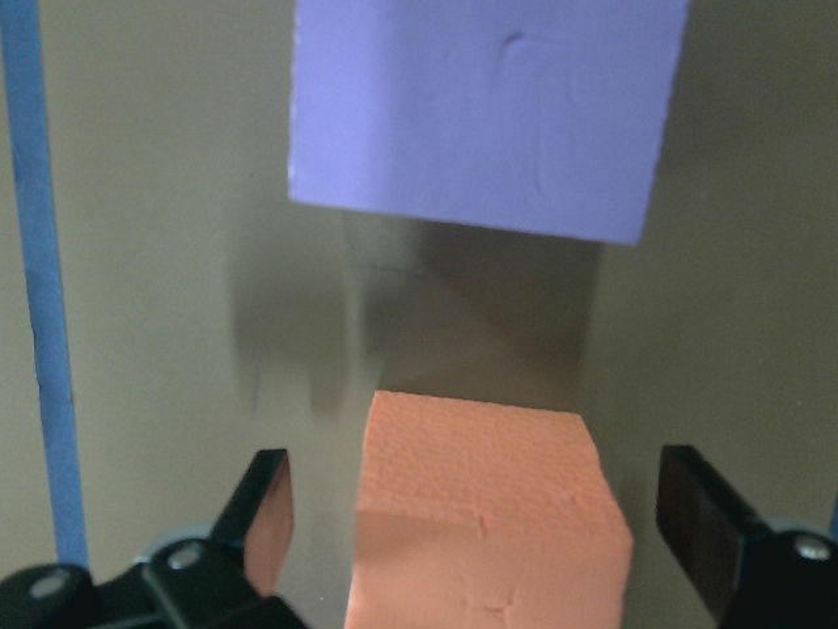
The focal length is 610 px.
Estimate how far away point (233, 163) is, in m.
0.162
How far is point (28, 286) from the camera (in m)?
0.171
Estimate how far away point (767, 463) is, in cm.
18.2
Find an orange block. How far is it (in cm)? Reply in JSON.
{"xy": [492, 527], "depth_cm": 12.3}
